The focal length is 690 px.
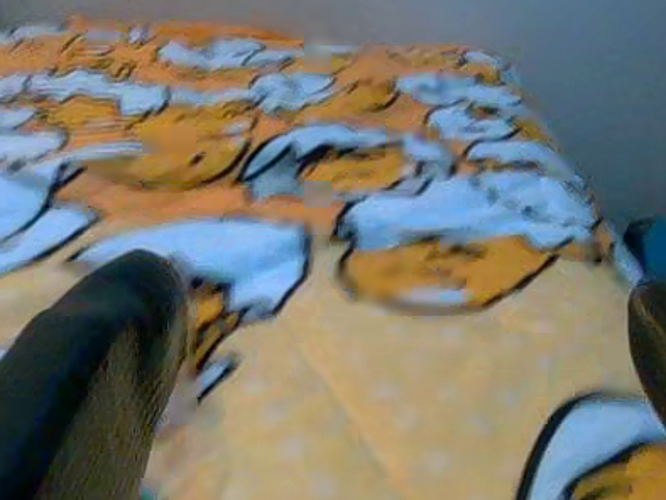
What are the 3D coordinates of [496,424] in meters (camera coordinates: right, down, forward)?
(0.074, 0.079, 0.309)

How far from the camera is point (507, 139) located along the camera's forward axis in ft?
2.288

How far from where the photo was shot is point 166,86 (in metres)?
0.871

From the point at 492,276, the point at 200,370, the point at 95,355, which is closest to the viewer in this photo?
the point at 95,355

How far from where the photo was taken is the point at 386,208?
1.674 feet

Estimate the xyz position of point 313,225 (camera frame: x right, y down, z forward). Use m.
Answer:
(-0.013, -0.017, 0.481)

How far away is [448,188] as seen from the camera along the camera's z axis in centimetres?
54.7

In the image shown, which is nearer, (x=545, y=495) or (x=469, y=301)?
(x=545, y=495)

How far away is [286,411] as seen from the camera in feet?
1.053

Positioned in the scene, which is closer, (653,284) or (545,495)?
(653,284)

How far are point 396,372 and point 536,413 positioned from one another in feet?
0.229

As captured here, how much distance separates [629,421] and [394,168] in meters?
0.339

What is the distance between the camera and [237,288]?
416 millimetres

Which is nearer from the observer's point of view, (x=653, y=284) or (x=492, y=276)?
(x=653, y=284)

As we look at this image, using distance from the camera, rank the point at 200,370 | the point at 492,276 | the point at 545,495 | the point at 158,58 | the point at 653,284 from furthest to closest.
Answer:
the point at 158,58, the point at 492,276, the point at 200,370, the point at 545,495, the point at 653,284

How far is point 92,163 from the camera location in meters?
0.566

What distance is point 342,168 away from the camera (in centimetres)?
60.4

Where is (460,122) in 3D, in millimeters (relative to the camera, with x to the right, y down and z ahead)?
(140, -140, 742)

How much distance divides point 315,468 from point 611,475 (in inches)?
4.84

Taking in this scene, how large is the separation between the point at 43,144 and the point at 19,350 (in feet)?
2.167

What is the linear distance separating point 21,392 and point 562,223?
484 mm

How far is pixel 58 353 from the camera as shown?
71 millimetres

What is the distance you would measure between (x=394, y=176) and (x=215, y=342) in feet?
0.884
